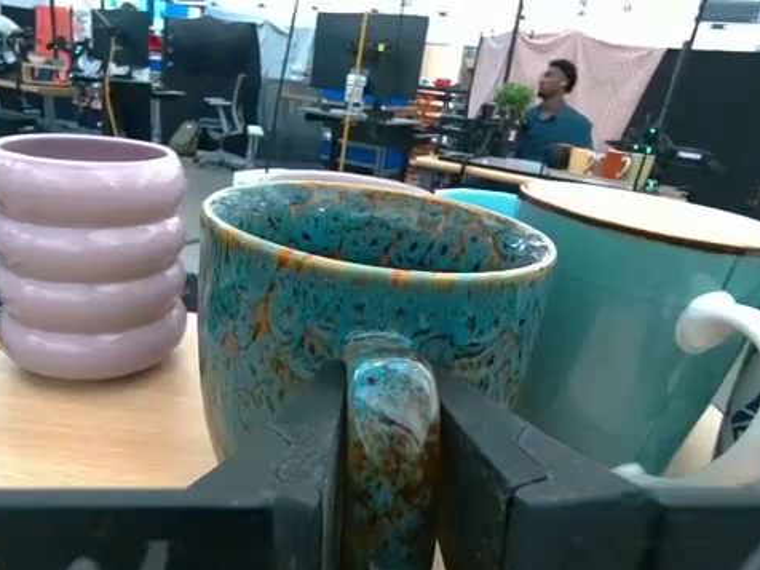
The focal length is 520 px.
[request] Project the fingertip-to-ribbed lavender mug located at (87, 190) vector onto the approach axis: how long is it in millimeters? No need to be exact. Return JSON.
[reply] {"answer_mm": 121}
[request] Project the fingertip-to-white handle located at (714, 316) vector onto the approach axis: how long is it in millimeters? No need to be exact. Return JSON.
[reply] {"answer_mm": 51}
[request] Compute the distance between the fingertips and the dark teal-glazed mug located at (369, 277). (Unit: millimeters) No need to be exact. Return JSON.
[reply] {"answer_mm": 23}
[request] how much to move the arm left or right and up or down so it lines up with the ribbed lavender mug located at (87, 190)
(Unit: millimeters) No need to be exact. Return JSON. Positive means right and up.
[reply] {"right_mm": -116, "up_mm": 19}
[request] Does the white handle located at (714, 316) sit on the left-hand side of the gripper in this picture? Return JSON.
[reply] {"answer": false}
